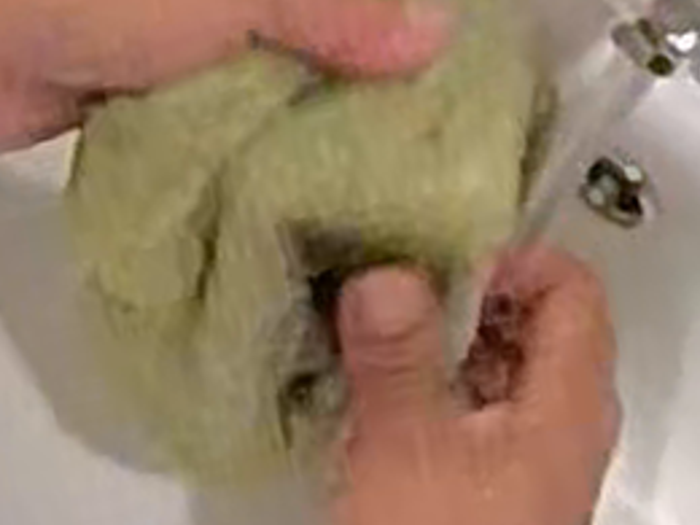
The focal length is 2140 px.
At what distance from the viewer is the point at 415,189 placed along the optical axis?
0.447 metres

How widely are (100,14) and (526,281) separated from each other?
0.508 ft

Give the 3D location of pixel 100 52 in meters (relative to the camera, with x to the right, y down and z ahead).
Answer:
(-0.048, -0.040, 0.408)

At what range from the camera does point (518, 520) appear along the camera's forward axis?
499 mm

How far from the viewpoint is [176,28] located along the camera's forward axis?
0.407 m

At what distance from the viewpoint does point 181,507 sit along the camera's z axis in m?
0.652

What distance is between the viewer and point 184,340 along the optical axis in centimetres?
47.5

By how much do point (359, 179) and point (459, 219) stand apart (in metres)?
0.024

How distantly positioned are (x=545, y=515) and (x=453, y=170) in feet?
0.324

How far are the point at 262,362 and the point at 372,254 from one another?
0.044 metres

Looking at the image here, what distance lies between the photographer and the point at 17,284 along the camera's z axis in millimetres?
638

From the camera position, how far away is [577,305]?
0.523 metres

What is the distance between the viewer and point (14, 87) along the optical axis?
0.415m

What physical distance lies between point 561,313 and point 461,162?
8.3cm

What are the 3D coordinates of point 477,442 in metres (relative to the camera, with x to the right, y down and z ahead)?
(0.029, 0.041, 0.493)

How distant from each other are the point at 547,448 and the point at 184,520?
0.174m

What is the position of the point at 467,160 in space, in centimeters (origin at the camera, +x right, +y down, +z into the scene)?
(2.4, -2.1, 44.8)

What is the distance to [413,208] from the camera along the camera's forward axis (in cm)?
44.9
